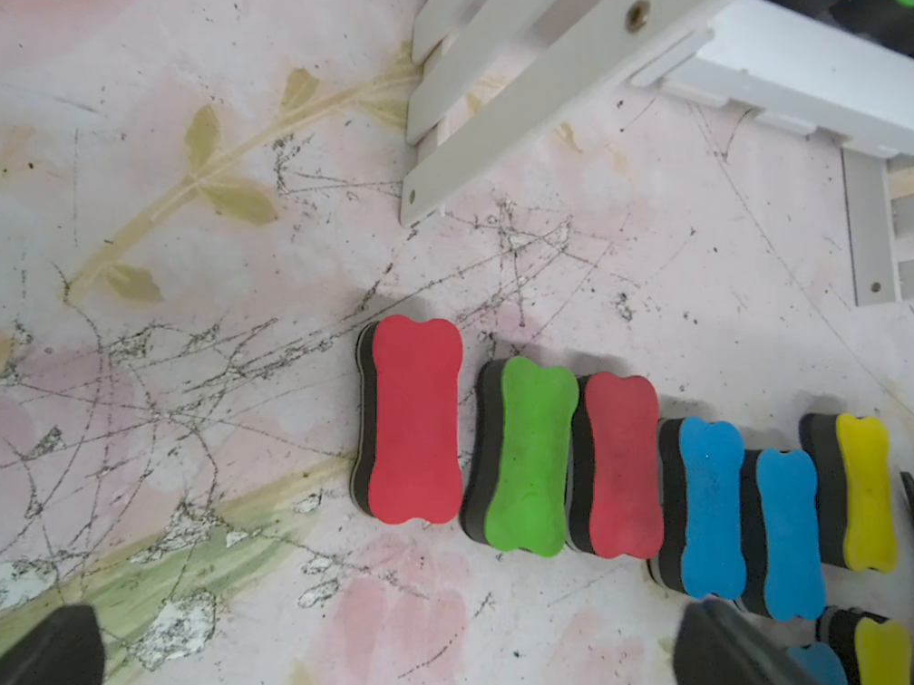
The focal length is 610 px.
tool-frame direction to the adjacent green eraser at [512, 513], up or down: down
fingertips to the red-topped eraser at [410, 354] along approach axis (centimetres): 13.4
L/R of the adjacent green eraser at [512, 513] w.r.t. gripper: right
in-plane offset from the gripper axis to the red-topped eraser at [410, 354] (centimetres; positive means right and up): [+0.8, -3.6]
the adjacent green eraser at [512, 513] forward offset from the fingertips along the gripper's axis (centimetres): 11.2
